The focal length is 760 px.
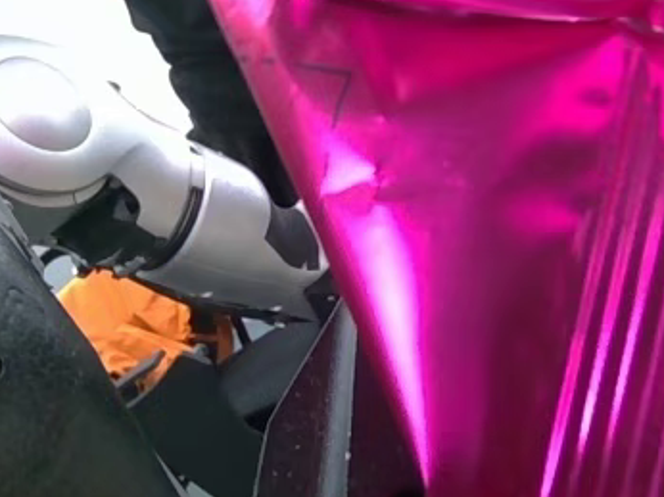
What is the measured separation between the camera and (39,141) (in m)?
0.269

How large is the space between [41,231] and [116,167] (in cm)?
3.5

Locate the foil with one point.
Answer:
[567, 240]

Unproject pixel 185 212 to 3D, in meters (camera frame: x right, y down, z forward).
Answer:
(-0.059, -0.015, 0.315)

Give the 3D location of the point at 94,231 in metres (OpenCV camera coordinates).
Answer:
(-0.089, -0.007, 0.297)

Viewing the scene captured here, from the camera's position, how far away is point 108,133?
0.286 metres

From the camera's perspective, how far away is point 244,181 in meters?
0.345

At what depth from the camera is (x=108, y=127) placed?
287 millimetres

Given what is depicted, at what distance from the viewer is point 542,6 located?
0.169ft

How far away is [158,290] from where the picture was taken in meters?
0.330

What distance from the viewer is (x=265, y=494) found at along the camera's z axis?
0.065 metres

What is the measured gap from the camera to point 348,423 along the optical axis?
0.213ft
